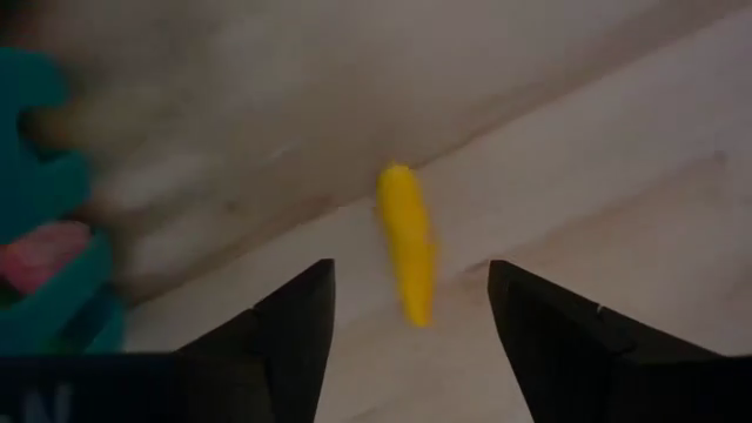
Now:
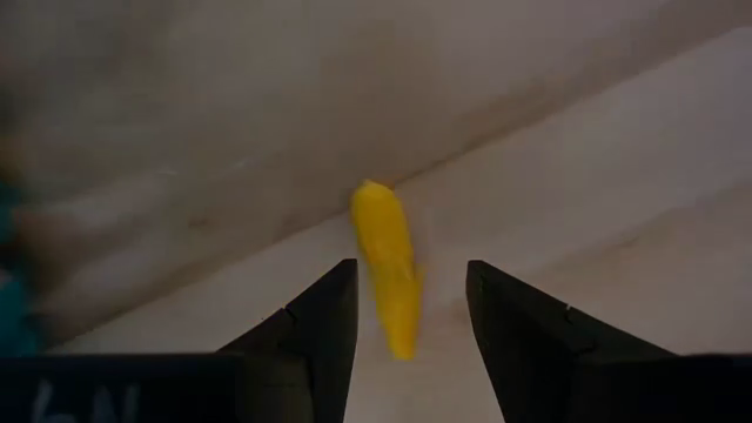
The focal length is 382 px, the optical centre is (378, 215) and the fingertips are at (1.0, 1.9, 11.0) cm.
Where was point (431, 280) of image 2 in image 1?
[446, 252]
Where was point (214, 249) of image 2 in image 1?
[252, 226]
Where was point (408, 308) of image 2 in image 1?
[424, 280]
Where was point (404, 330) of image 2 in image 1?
[421, 300]
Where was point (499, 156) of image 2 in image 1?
[506, 140]
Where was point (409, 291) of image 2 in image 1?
[425, 265]
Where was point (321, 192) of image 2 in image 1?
[351, 173]
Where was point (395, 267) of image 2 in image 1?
[414, 241]
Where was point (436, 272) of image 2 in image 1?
[451, 244]
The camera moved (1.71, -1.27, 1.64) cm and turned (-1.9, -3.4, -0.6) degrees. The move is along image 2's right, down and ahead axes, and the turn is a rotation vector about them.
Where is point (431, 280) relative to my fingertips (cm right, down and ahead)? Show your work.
Match in image 1: (446, 252)
Lens distortion: small
With the camera's turn undone = (446, 252) rotated by (1.9, 3.4, 0.6) degrees = (469, 240)
Disparity in y = 240 - 280 = -40 px
Pixels from centre = 240 - 215 = 25 px
Depth = (focal length · move down - pixels from centre · move ahead) / disparity = (382 · (-1.27) - 25 · 1.64) / (-40) = (-485.14 - 41) / (-40) = -526.14 / (-40) = 13.2 cm
Right of the camera = (x - centre x) · depth / focal length = (431 - 378) · 13.2 / 382 = 1.8 cm
Down from the camera = (y - centre y) · depth / focal length = (280 - 215) · 13.2 / 382 = 2.2 cm
Offset = (right, down, depth) - fingertips = (1.8, 2.2, 13.2) - (1.0, 1.9, 11.0) = (0.8, 0.3, 2.2) cm
Would closing now pinch that exact spot? no
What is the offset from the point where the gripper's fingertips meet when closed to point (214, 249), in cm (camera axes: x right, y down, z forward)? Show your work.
Match in image 1: (252, 226)
Lens distortion: small
With the camera's turn undone = (252, 226) rotated by (1.9, 3.4, 0.6) degrees = (277, 212)
Disparity in x = 277 - 214 = 63 px
Pixels from centre = 277 - 378 = -101 px
Depth = (focal length · move right - pixels from centre · move ahead) / disparity = (382 · 1.71 - (-101) · 1.64) / 63 = (653.22 - (-165.64)) / 63 = 818.86 / 63 = 13.0 cm
Right of the camera = (x - centre x) · depth / focal length = (214 - 378) · 13.0 / 382 = -5.6 cm
Down from the camera = (y - centre y) · depth / focal length = (249 - 215) · 13.0 / 382 = 1.2 cm
Offset = (right, down, depth) - fingertips = (-5.6, 1.2, 13.0) - (1.0, 1.9, 11.0) = (-6.6, -0.7, 2.0) cm
Would closing now pinch that exact spot? no
